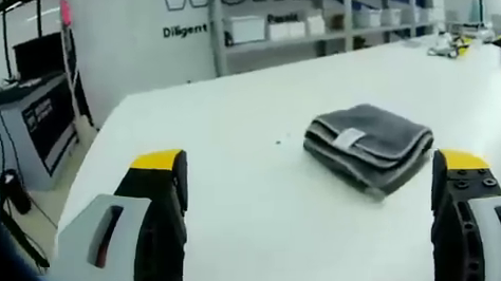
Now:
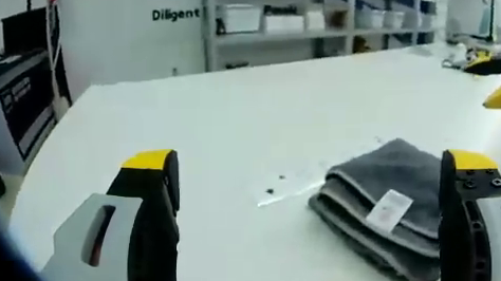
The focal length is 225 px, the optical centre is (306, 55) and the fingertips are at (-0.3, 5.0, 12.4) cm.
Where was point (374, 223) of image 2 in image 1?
[338, 144]
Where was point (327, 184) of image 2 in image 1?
[312, 126]
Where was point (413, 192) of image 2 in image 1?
[368, 129]
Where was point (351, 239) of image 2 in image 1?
[326, 158]
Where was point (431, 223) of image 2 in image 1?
[378, 147]
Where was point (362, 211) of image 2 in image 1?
[331, 139]
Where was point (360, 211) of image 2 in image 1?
[331, 139]
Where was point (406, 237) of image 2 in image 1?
[359, 153]
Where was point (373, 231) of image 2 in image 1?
[337, 149]
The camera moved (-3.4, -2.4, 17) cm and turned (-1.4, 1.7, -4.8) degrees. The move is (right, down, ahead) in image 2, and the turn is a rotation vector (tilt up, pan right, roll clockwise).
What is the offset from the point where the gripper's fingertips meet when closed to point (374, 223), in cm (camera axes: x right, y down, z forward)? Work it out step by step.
In image 1: (338, 144)
Lens distortion: too large to triangulate
Depth by eye ≈ 15.7 cm
Right of the camera ≈ 6.2 cm
Down from the camera ≈ 15.4 cm
Offset = (right, down, depth) - fingertips = (6.2, 15.4, 15.7) - (-0.3, 5.0, 12.4) = (6.5, 10.4, 3.3) cm
Between the fingers? no
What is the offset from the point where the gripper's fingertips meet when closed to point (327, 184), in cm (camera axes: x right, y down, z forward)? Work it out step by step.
In image 1: (312, 126)
Lens distortion: too large to triangulate
Depth by eye ≈ 21.1 cm
Right of the camera ≈ 2.2 cm
Down from the camera ≈ 13.7 cm
Offset = (right, down, depth) - fingertips = (2.2, 13.7, 21.1) - (-0.3, 5.0, 12.4) = (2.5, 8.7, 8.7) cm
Between the fingers? no
